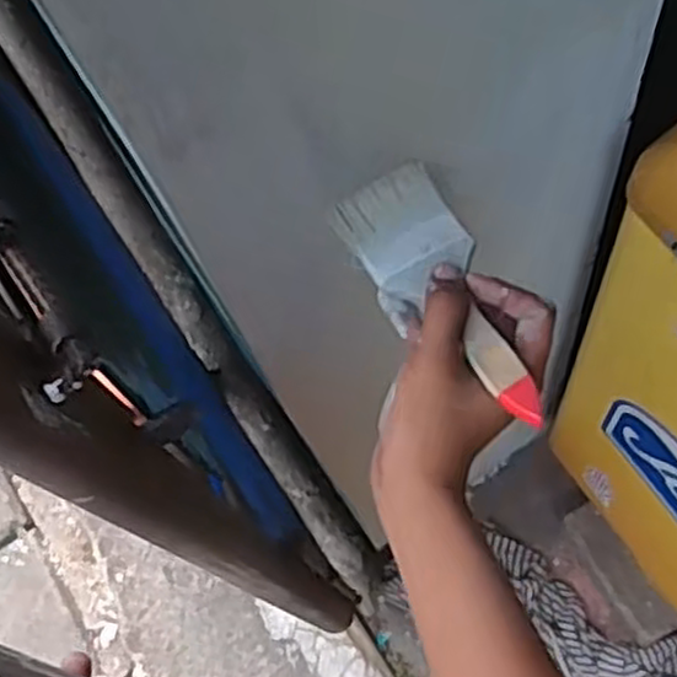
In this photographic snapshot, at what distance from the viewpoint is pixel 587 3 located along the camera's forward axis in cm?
52.0

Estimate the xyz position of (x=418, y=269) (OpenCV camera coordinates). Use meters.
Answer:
(0.045, -0.038, 0.492)

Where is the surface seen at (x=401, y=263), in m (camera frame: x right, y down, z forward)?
(0.035, -0.041, 0.496)

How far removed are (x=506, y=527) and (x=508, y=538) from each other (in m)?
0.017

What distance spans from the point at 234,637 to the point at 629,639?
0.633m

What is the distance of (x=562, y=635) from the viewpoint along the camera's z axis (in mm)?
1237

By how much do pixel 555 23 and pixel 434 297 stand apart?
0.187m

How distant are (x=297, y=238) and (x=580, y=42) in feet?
0.685

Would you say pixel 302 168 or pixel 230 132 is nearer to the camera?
pixel 230 132

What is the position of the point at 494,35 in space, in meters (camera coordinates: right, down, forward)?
(0.088, -0.170, 0.504)

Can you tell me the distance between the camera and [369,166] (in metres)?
0.520

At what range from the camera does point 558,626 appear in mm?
1242

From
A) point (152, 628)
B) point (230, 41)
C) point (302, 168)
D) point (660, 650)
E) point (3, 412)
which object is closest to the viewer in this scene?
point (3, 412)

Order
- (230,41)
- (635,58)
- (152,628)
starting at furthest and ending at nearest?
1. (152,628)
2. (635,58)
3. (230,41)

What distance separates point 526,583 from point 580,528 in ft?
0.375

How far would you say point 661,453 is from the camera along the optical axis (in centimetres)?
87.2

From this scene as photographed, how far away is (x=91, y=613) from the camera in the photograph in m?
1.661

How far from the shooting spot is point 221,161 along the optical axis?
45.9cm

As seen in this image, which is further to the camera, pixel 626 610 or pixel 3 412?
pixel 626 610

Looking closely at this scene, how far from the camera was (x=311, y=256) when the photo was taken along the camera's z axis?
1.785ft

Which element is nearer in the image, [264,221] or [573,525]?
[264,221]

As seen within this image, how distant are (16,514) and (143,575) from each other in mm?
372

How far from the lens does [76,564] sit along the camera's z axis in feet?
5.554
